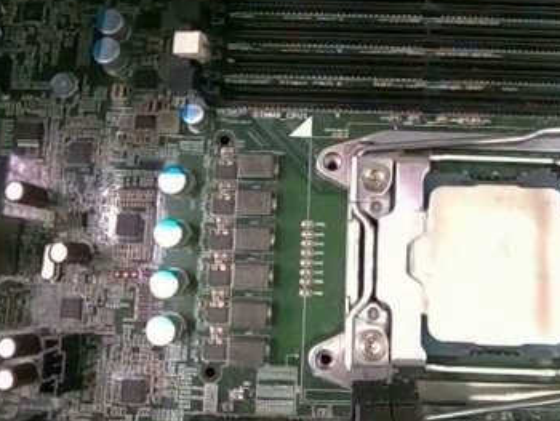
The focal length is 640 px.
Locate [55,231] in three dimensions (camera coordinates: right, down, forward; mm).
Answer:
(-64, 6, 192)

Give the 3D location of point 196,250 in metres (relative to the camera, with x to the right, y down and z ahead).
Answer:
(-0.024, 0.011, 0.187)

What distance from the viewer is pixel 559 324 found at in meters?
0.167

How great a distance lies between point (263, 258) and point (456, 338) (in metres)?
0.058

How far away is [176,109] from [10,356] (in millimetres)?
80

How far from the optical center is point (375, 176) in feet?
0.584

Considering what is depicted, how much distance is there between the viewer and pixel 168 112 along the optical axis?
0.625 ft

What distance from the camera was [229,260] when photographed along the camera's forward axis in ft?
0.606

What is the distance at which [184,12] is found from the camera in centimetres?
17.5

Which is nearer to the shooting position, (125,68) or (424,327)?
(424,327)

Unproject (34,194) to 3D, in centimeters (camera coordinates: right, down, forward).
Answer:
(-6.9, -0.5, 18.8)

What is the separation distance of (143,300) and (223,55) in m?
0.073

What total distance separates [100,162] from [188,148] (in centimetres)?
2.6

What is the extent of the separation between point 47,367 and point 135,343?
0.075ft

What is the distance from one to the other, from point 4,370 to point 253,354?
2.56 inches

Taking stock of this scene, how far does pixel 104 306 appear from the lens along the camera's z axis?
18.8cm

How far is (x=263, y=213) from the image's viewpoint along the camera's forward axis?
17.9 cm

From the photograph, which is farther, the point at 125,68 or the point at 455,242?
the point at 125,68

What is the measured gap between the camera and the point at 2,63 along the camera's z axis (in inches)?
7.65

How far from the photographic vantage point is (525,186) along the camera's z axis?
0.575 ft
